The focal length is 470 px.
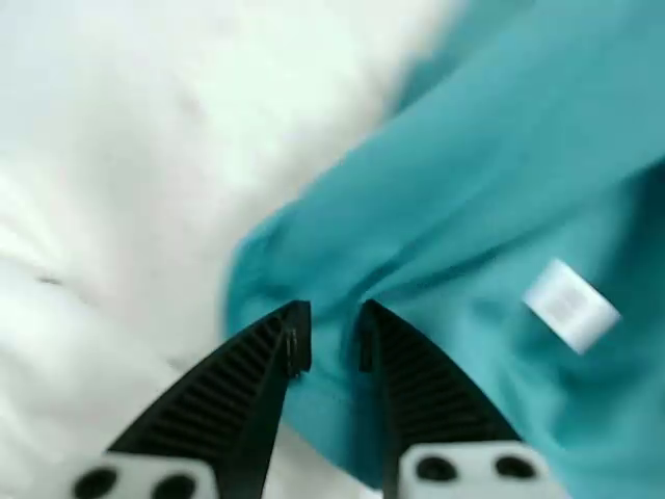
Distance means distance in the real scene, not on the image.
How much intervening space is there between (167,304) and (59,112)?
87 mm

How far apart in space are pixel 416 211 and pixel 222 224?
70 millimetres

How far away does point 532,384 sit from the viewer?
13.4 centimetres

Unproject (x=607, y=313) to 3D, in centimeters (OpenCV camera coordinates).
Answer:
(7.5, 1.8, 12.9)

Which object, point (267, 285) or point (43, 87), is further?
point (43, 87)

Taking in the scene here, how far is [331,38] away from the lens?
0.502 ft

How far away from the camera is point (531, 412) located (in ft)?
0.433

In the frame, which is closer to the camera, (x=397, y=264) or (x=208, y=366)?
(x=208, y=366)

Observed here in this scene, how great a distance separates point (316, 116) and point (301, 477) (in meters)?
0.118

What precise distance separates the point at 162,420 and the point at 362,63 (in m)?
0.118

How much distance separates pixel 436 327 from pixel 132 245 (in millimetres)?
113

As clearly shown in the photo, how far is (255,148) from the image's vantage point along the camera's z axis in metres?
0.161

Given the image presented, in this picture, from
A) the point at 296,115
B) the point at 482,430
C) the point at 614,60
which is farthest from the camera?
the point at 296,115

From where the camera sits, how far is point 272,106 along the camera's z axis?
6.25 inches

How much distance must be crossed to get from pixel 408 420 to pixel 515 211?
7.1 centimetres

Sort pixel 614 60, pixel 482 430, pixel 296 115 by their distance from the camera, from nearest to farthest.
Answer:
pixel 482 430 → pixel 614 60 → pixel 296 115

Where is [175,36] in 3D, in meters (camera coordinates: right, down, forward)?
(-0.056, -0.076, 0.168)

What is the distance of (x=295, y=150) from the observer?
0.157m

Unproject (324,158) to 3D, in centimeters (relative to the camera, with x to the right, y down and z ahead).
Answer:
(-0.2, -3.0, 15.4)

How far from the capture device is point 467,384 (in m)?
0.095

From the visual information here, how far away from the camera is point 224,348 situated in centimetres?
10.9

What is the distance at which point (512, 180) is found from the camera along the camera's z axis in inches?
5.12

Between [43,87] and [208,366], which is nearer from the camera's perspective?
[208,366]
